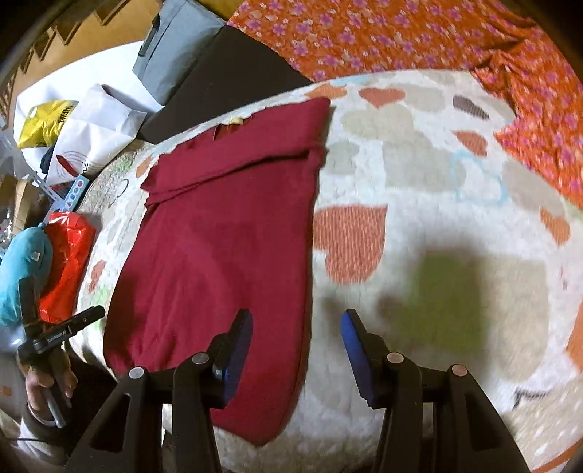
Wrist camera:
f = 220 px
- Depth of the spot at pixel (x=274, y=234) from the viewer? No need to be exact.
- about 242 millimetres
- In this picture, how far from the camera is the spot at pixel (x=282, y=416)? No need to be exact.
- about 154 millimetres
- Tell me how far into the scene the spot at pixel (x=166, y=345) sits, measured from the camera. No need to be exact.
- about 214 millimetres
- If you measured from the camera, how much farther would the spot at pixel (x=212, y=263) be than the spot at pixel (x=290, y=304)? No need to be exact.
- about 54 millimetres
